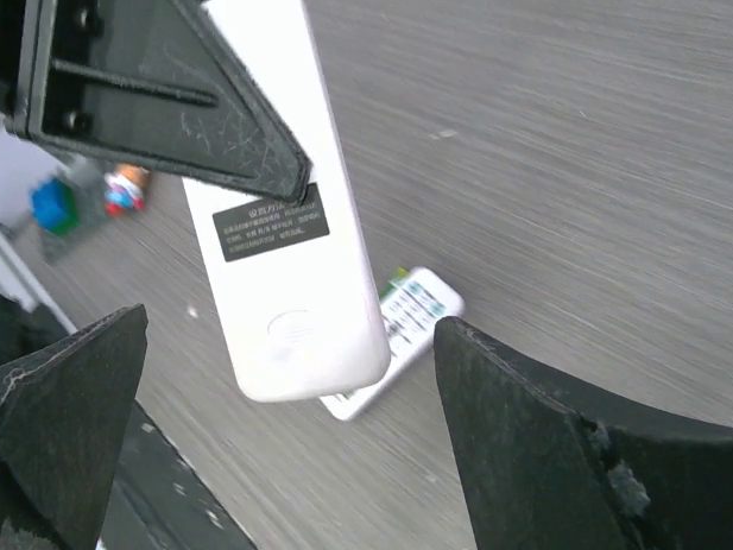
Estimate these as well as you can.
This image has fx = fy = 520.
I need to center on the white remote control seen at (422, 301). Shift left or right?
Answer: right
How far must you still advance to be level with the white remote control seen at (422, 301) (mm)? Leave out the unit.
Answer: 149
